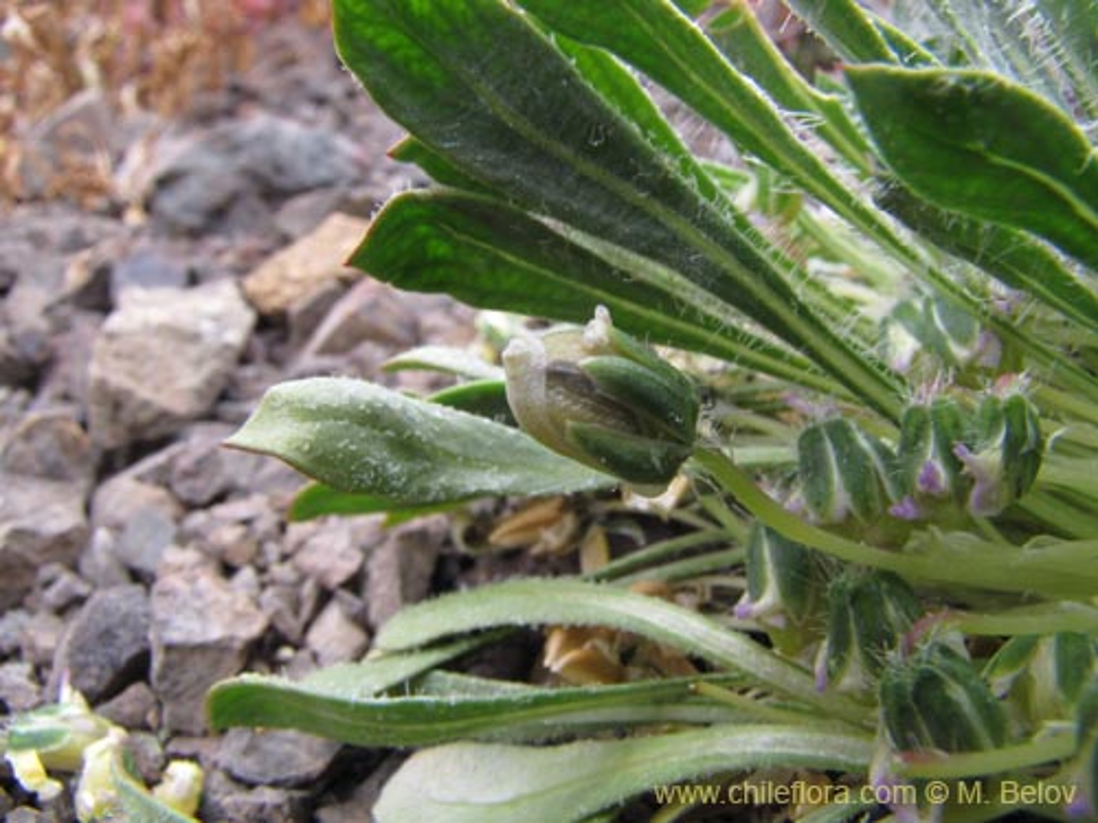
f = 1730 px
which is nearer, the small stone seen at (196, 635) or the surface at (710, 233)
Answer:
the surface at (710, 233)
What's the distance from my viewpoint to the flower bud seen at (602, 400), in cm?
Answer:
roughly 12.3 cm
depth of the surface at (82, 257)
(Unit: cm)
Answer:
roughly 22.8 cm
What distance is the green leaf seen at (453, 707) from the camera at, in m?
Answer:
roughly 0.140 m
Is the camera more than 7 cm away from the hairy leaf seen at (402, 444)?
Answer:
yes
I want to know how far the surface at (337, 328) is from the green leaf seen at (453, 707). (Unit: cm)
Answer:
roughly 7.7 cm
